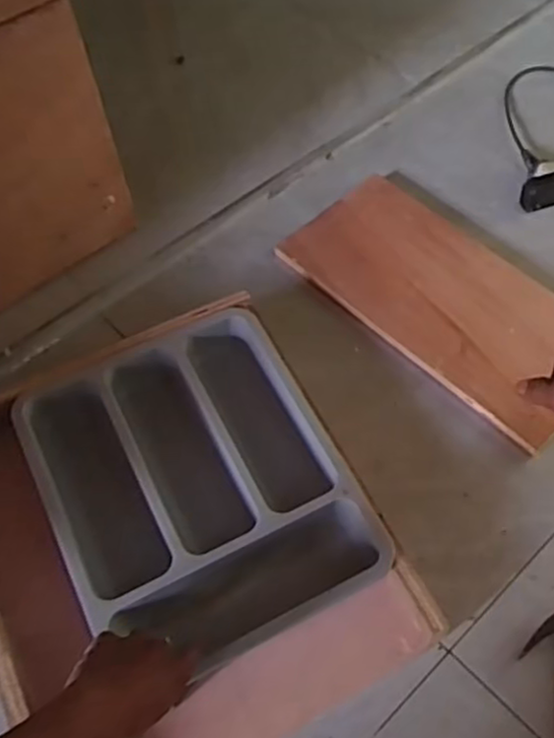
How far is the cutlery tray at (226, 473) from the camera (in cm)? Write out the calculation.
Edge pixels: (96, 364), (255, 646)
Physical size ≈ 33.9 cm
Size in the image = √((255 − 96)² + (646 − 364)²) = 324 px
Focal length ≈ 720 px
Depth = focal length × physical size / size in the image = 720 × 33.9 / 324 = 75.3 cm
